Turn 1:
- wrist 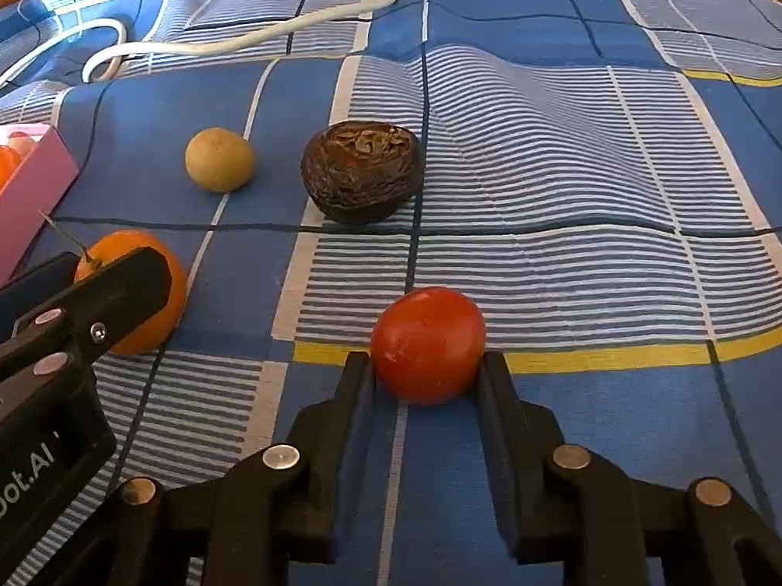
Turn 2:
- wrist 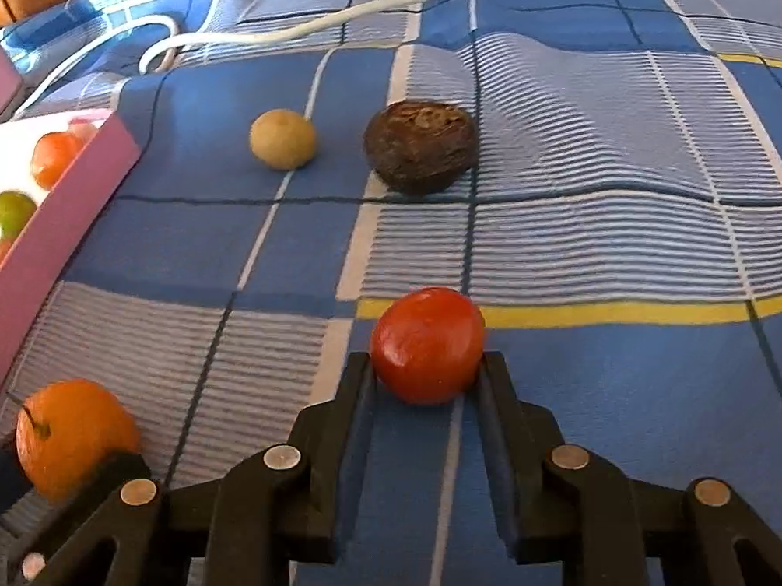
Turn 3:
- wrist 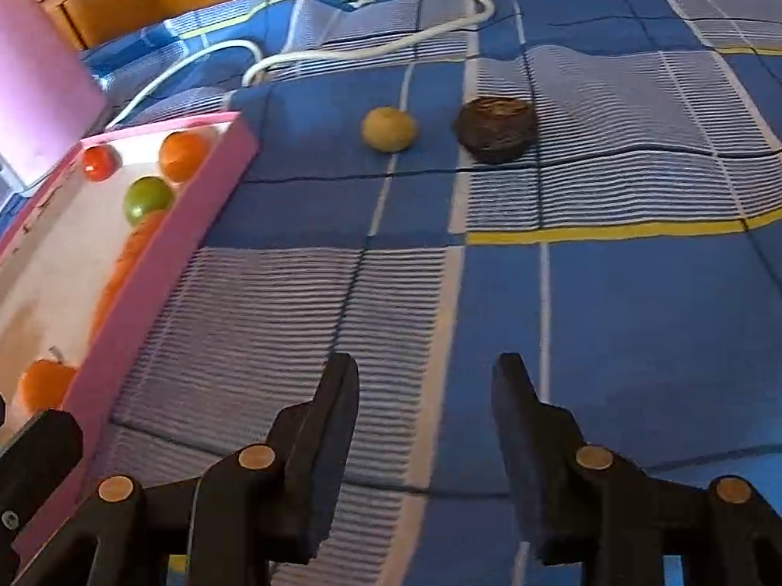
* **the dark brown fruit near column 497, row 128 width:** 43 mm
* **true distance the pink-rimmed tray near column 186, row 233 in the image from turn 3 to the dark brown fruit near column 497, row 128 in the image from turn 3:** 169 mm
